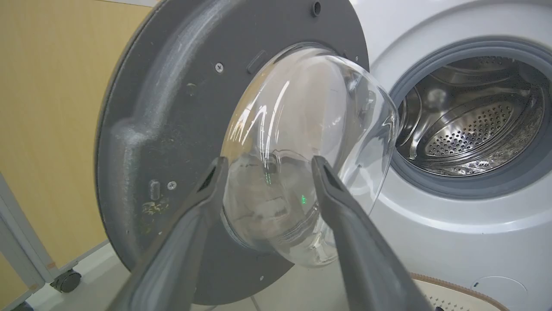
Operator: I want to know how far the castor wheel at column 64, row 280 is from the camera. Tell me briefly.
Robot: Roughly 59cm from the viewpoint.
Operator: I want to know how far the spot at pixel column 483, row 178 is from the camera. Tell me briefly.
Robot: Roughly 46cm from the viewpoint.
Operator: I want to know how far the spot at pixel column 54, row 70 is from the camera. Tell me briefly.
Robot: Roughly 48cm from the viewpoint.
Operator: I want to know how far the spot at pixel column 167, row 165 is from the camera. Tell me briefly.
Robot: Roughly 17cm from the viewpoint.
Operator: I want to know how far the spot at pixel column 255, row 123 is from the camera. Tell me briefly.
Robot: Roughly 21cm from the viewpoint.
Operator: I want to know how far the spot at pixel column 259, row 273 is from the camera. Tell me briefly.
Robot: Roughly 28cm from the viewpoint.
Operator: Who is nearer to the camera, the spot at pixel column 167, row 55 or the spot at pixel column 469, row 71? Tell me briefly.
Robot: It's the spot at pixel column 167, row 55.
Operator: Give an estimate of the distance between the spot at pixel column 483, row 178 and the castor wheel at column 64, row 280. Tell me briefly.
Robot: approx 115cm
